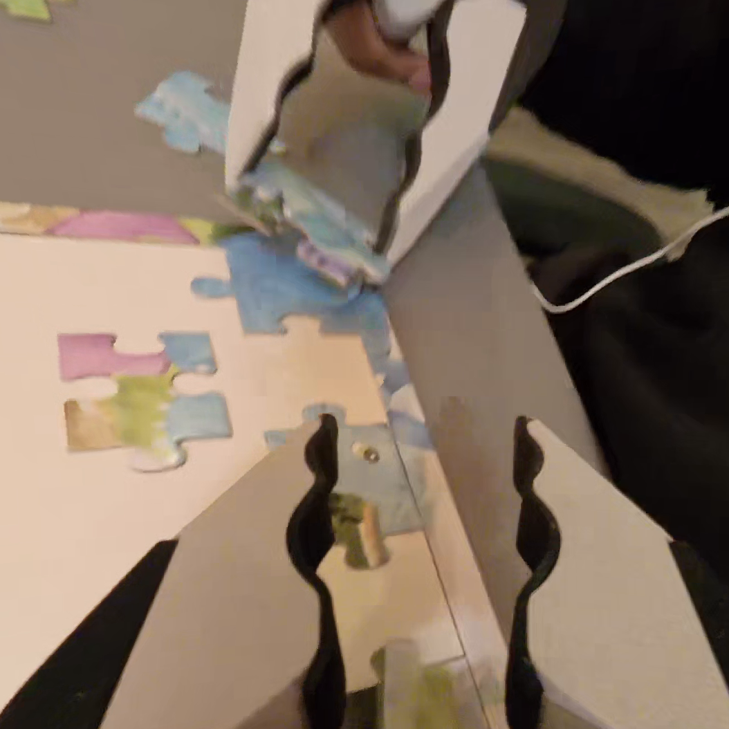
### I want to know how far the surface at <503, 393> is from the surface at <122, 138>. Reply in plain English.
Straight-line distance, the surface at <503, 393> to the surface at <122, 138>: 0.196 m.

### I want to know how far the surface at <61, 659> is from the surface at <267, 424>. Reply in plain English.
Straight-line distance, the surface at <61, 659> to the surface at <267, 424>: 0.133 m.

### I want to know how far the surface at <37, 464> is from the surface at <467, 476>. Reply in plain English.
Straight-line distance, the surface at <37, 464> to the surface at <467, 476>: 0.141 m.

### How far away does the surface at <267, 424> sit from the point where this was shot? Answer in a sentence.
The range from the camera to the surface at <267, 424> is 0.204 m.

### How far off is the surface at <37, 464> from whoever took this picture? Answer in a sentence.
Along the camera's viewing axis, the surface at <37, 464> is 0.175 m out.

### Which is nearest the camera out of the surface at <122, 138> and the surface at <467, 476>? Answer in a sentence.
For the surface at <122, 138> versus the surface at <467, 476>, closer to the camera is the surface at <467, 476>.

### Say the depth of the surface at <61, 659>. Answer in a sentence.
The estimated depth of the surface at <61, 659> from the camera is 0.072 m.

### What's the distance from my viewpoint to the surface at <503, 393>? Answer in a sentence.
The depth of the surface at <503, 393> is 0.244 m.

